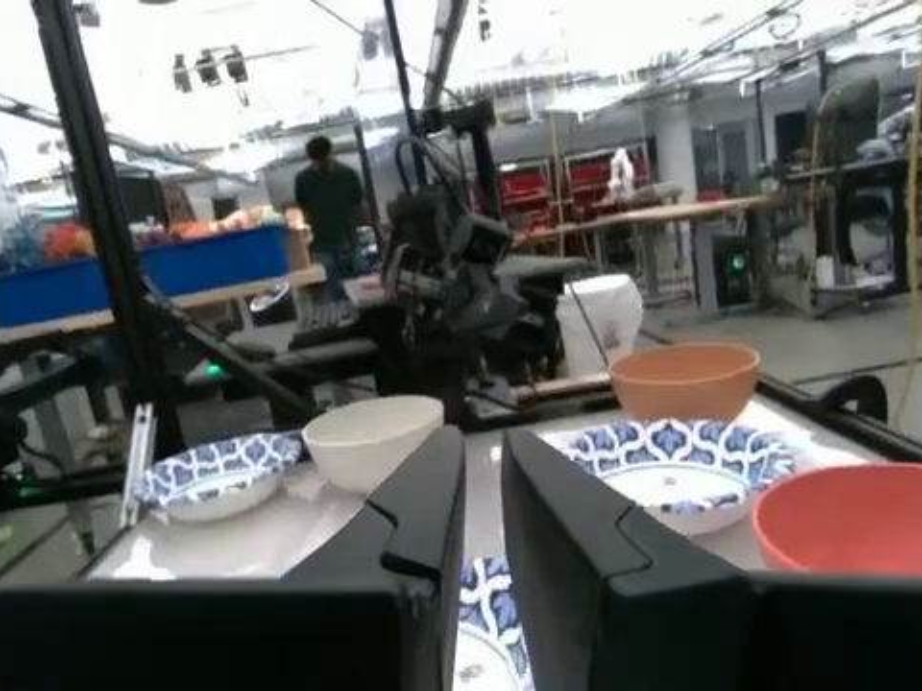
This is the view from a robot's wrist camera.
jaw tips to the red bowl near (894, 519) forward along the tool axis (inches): 8.7
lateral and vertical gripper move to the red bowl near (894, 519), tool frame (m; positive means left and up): (-0.279, -0.176)
